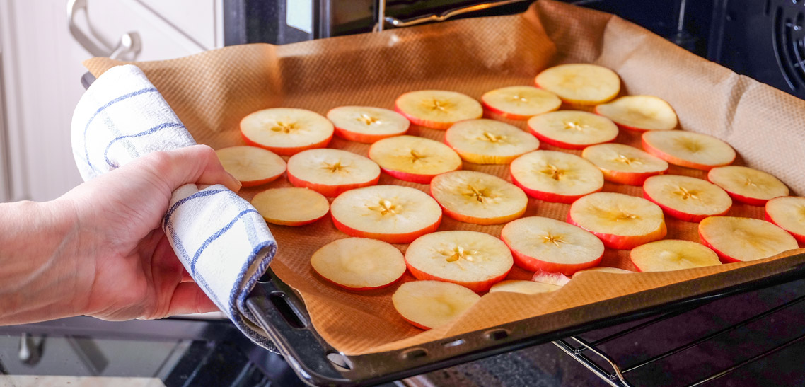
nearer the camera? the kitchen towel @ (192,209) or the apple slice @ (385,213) The kitchen towel is nearer the lens.
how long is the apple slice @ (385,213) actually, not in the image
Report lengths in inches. About 3.0 in, I think.
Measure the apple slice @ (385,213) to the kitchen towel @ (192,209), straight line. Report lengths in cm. They're about 16.1 cm apart.
